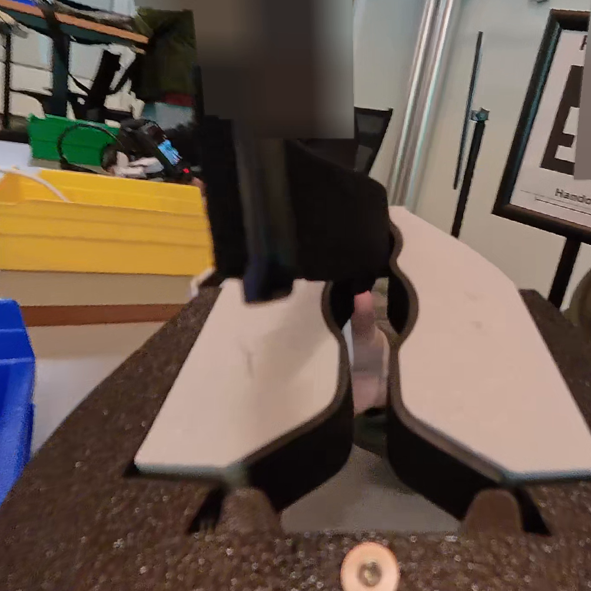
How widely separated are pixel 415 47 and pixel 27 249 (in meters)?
4.09

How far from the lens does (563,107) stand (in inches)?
24.35

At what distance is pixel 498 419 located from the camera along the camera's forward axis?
67 mm

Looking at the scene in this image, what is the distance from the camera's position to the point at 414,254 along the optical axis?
0.331 ft

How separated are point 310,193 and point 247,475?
4.1 cm

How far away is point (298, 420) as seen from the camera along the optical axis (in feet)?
0.23

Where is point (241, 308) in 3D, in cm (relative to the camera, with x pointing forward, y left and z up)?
(9.3, 0.9, -0.2)

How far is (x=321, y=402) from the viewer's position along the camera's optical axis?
0.07m

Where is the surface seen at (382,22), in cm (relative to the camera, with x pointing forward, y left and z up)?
(370.8, -72.8, 230.4)

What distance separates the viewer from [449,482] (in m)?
0.07

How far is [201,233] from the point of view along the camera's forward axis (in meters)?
0.74

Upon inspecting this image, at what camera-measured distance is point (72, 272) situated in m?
0.71

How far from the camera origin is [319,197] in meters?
0.08

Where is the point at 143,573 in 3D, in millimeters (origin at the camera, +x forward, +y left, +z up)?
(55, 15, -28)
